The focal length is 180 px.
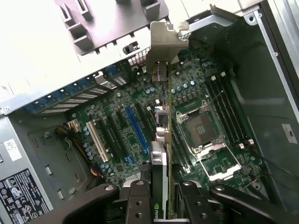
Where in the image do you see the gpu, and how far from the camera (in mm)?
[164, 154], 137 mm

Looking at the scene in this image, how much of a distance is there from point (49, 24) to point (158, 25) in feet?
1.195

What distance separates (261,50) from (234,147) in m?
0.202

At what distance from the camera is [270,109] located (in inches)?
10.92

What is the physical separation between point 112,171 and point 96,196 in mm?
298

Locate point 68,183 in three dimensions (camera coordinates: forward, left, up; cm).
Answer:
(28.5, 12.6, -10.8)

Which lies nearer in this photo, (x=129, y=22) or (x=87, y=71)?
(x=87, y=71)

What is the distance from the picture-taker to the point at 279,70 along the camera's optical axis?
0.716 feet

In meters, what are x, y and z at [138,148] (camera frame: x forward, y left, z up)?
(0.372, 0.021, -0.068)

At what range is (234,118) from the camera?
1.203ft

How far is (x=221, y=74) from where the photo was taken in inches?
13.63

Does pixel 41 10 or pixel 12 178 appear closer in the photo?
pixel 12 178

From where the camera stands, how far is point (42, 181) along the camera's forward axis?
9.22 inches

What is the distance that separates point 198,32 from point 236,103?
163 mm

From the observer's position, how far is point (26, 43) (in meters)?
0.383

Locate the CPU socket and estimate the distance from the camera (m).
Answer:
(202, 129), 0.369 m

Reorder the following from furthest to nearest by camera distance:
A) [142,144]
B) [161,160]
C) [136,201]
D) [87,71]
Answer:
1. [142,144]
2. [87,71]
3. [161,160]
4. [136,201]

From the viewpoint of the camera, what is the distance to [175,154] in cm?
37.0

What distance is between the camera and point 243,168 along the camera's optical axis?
0.366 metres
